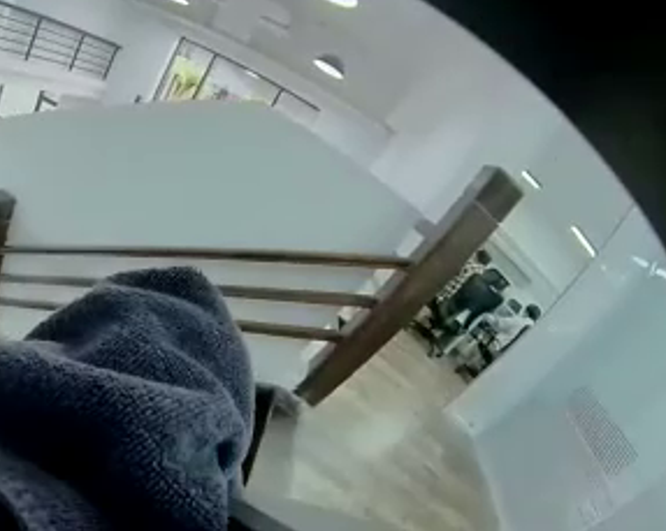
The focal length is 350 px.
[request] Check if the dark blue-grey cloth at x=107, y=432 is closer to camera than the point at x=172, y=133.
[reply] yes
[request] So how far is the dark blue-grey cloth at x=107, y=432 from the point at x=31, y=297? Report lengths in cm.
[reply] 225
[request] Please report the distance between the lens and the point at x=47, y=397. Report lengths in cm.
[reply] 6
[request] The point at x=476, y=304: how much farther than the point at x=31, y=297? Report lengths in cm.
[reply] 244
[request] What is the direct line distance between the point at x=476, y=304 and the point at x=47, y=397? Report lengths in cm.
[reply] 426
